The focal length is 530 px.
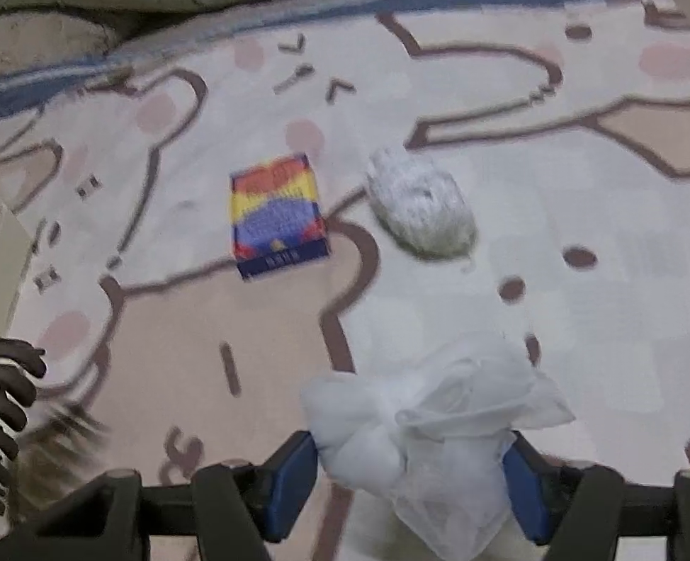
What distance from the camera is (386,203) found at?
30.4cm

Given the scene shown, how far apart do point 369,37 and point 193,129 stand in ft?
0.563

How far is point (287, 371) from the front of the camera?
0.285 meters

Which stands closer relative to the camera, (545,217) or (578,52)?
(545,217)

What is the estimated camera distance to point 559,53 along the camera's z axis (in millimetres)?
392

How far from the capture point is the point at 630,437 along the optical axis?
213 millimetres

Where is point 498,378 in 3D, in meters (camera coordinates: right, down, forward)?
(0.038, 0.024, 0.125)

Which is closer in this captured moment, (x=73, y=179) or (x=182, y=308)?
(x=182, y=308)

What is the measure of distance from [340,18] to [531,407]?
1.438 ft

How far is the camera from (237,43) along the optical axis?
0.468 meters

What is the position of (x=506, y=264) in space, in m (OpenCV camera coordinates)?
(0.091, -0.010, 0.288)

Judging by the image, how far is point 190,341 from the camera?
0.314 m

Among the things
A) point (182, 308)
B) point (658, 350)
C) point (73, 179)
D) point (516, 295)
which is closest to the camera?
point (658, 350)

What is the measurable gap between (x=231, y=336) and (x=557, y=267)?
193 millimetres

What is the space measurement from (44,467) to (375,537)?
21.8 cm

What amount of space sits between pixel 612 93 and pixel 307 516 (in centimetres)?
36.0

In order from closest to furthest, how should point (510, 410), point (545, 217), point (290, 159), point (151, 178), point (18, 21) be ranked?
point (510, 410) → point (545, 217) → point (290, 159) → point (151, 178) → point (18, 21)

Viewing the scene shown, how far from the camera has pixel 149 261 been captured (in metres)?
0.367

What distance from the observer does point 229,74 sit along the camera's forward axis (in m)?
0.454

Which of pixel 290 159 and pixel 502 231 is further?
pixel 290 159

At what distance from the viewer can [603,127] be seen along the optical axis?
33.4 cm

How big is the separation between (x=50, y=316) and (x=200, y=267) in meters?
0.139

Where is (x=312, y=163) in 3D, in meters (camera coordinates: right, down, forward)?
(-0.025, -0.085, 0.381)
